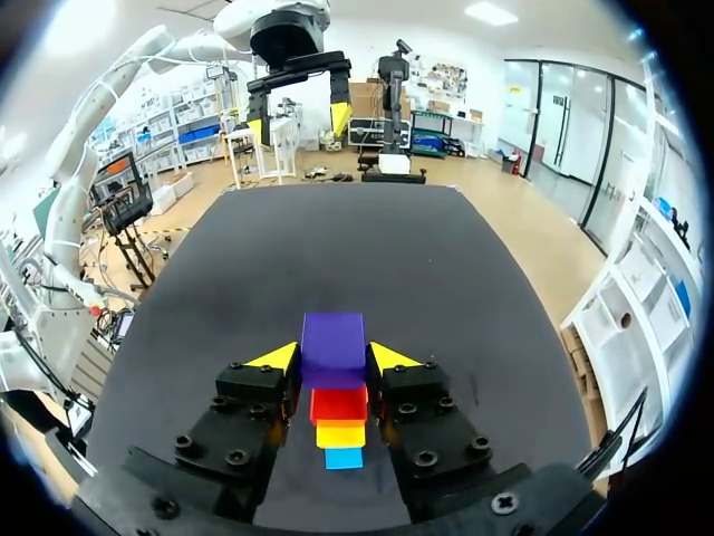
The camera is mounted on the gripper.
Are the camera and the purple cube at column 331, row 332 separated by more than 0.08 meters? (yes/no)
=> Yes.
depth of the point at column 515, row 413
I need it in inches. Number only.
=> 6.7
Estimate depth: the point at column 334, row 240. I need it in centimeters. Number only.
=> 41.8
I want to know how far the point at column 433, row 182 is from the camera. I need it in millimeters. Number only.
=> 2652
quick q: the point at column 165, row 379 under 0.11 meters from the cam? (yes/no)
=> No.
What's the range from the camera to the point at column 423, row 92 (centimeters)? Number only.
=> 336.1
